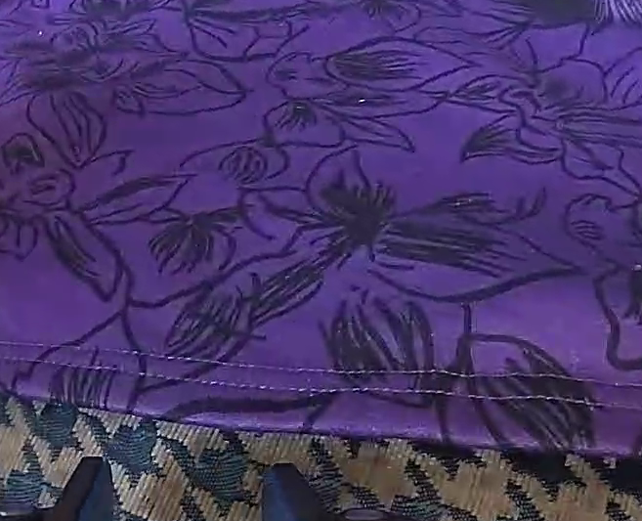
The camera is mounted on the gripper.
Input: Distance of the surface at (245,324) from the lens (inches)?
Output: The camera is 7 inches from the surface at (245,324).
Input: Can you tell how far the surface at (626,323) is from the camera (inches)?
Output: Somewhere near 7 inches.
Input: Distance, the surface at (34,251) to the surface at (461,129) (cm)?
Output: That's roughly 16 centimeters.
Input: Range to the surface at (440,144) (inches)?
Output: Depth: 10 inches.
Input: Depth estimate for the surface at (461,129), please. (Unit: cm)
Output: 26 centimeters, roughly.
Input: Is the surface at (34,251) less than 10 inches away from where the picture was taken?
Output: yes
